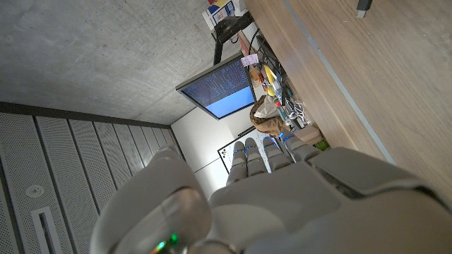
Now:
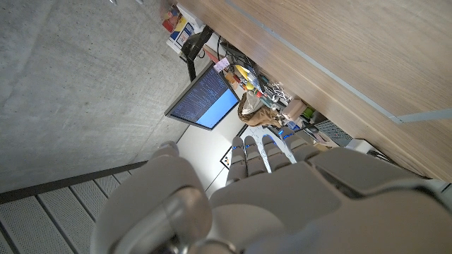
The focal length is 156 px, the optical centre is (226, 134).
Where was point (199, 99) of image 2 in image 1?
[215, 86]
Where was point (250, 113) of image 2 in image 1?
[262, 118]
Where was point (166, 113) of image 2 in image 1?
[177, 88]
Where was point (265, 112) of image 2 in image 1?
[277, 123]
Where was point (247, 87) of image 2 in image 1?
[268, 91]
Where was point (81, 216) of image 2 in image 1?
[70, 152]
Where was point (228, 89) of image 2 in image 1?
[248, 87]
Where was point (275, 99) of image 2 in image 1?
[292, 117]
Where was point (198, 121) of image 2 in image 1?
[207, 106]
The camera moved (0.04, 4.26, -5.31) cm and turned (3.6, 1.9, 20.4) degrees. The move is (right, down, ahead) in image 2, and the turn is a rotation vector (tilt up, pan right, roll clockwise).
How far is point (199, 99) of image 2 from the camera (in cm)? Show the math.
Match in image 1: (215, 86)
Lens distortion: small
Without the rotation = (215, 86) rotated by (-3.6, -1.9, -20.4) degrees = (196, 104)
Disparity in y = 104 - 99 = 5 px, too small to triangulate
Depth ≈ 96.0 cm
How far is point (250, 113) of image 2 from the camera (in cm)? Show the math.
Match in image 1: (262, 118)
Lens distortion: small
Without the rotation = (262, 118) rotated by (-3.6, -1.9, -20.4) degrees = (250, 117)
Disparity in y = 117 - 113 = 4 px, too small to triangulate
Depth ≈ 149.3 cm
